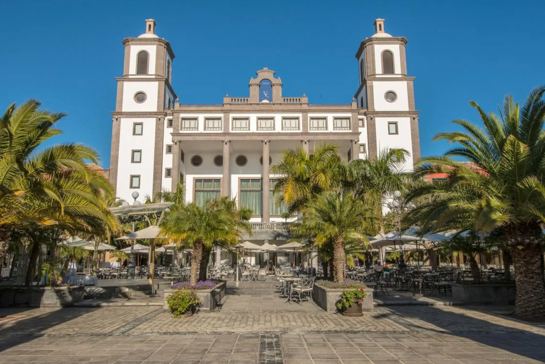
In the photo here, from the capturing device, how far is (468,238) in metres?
13.5

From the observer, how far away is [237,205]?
130 ft

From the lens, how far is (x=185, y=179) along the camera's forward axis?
134ft

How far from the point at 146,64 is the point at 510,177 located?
37.9m

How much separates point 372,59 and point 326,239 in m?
32.7

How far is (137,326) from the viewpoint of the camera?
9.04 m

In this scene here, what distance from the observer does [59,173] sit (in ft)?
33.8

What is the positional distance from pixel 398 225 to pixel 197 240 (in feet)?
32.0

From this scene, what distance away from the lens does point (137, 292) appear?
1620 cm

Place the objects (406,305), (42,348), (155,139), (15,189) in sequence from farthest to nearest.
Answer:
(155,139)
(406,305)
(15,189)
(42,348)

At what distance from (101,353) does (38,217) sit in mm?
4493

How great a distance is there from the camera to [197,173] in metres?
41.4

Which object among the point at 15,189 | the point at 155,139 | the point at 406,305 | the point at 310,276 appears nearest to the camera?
the point at 15,189

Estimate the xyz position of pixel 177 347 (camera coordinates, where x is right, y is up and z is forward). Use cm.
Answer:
(-154, -270, 691)

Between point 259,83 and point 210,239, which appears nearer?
point 210,239

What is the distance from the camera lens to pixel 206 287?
1166 centimetres

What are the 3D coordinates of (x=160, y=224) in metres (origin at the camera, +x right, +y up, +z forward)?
(-4.99, -1.88, 18.84)

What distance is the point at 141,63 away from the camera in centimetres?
4146

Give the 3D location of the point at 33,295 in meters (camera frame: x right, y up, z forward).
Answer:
(-6.90, -3.28, 12.21)

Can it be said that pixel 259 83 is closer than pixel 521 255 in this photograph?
No

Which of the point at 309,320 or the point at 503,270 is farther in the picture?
the point at 503,270

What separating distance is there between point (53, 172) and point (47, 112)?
1452 millimetres

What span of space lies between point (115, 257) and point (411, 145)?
27916 millimetres
